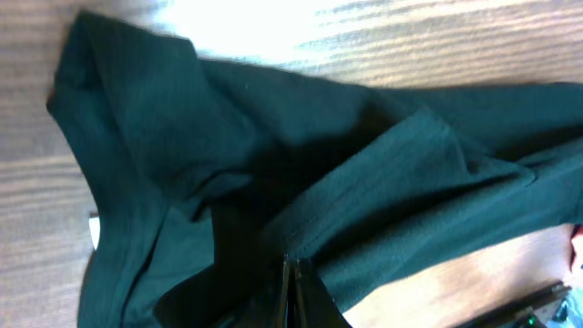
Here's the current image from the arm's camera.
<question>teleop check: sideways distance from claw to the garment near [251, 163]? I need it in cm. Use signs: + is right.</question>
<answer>-2.8</answer>
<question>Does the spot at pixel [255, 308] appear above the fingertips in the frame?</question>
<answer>no</answer>
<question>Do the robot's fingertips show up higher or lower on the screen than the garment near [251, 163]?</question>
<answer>lower</answer>
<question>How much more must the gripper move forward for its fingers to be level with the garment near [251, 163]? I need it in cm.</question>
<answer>11.9</answer>
